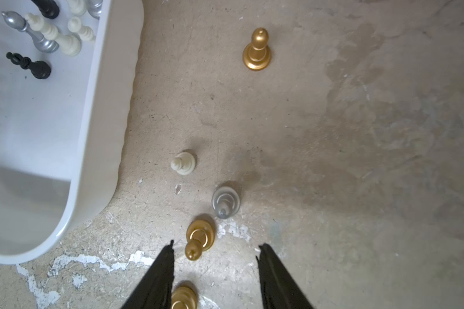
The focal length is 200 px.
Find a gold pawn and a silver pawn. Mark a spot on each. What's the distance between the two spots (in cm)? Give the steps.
Gold pawn: pixel (256, 55), depth ≈ 17.0 cm
Silver pawn: pixel (46, 46), depth ≈ 19.7 cm
Difference across the image ≈ 20.6 cm
Depth difference = 19.7 - 17.0 = 2.7 cm
Distance = √(difference across the image² + depth difference²) = √(20.6² + 2.7²) = 20.8 cm
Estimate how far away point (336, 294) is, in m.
0.165
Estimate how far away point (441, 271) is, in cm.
15.7
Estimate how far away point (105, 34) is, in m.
0.129
